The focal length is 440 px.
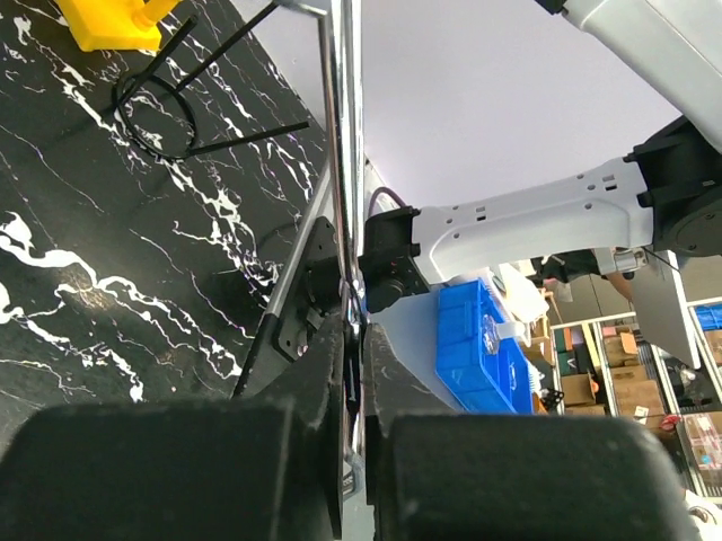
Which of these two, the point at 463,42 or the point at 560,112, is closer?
the point at 463,42

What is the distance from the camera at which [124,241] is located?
33.1 centimetres

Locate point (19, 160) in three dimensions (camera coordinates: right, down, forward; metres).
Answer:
(-0.222, -0.074, 0.282)

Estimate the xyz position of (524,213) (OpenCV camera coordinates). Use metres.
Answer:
(0.139, -0.053, 0.378)

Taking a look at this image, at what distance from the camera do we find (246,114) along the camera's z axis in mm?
494

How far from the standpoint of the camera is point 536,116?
0.66 m

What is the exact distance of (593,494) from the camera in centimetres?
3.0

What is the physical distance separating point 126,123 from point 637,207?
0.41 meters

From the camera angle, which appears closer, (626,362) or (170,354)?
(170,354)

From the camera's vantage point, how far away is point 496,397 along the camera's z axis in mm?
776

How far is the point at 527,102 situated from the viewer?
64.2cm

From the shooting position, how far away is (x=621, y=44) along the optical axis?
0.24 metres

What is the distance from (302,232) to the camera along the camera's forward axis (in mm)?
528

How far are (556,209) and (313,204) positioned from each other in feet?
0.99

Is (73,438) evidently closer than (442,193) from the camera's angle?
Yes

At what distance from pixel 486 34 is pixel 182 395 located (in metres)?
0.57

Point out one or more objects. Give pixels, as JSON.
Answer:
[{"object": "shiny shaft", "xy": [343, 135]}]

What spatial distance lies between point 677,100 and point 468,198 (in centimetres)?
52.2
